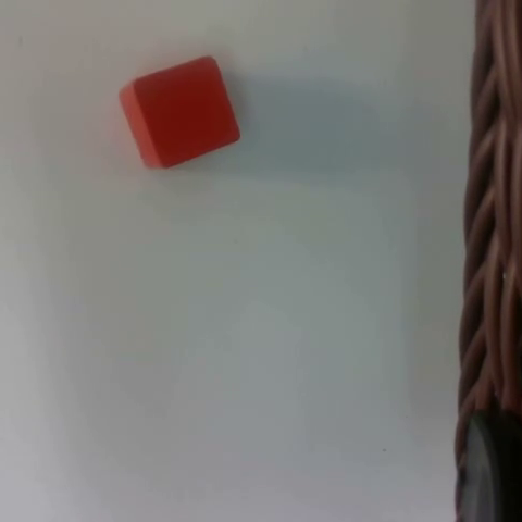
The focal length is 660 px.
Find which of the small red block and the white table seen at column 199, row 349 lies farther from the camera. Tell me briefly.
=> The white table.
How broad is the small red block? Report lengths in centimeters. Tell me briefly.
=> 3.6 cm or so.
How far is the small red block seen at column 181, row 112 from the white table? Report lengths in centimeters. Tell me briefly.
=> Close to 9.4 cm.
